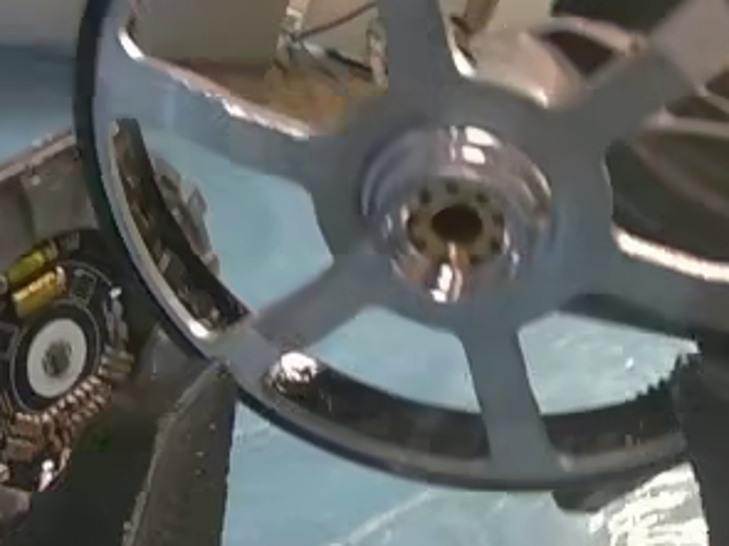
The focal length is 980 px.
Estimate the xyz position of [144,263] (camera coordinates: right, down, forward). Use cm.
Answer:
(-2.6, -0.1, 11.5)

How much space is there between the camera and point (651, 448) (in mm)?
112

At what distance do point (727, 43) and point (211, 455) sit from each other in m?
0.06

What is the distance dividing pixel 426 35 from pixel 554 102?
14 millimetres

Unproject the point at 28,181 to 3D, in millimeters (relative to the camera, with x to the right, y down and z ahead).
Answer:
(-58, -16, 169)

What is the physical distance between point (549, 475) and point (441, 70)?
5.0 centimetres

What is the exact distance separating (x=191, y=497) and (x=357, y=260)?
33mm

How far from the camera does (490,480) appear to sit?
0.378 ft

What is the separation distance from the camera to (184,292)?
129 mm

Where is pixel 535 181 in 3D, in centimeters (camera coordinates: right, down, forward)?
(1.7, -0.9, 9.5)

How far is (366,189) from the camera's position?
0.332 feet

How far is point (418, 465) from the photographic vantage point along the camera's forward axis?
0.11 metres

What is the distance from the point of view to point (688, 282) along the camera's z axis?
0.330 ft

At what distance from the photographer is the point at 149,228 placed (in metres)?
0.12

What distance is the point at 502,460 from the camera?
0.363 feet

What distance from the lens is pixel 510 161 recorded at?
9.4cm

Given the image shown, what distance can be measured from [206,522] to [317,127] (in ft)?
0.13

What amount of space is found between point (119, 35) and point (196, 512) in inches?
1.89
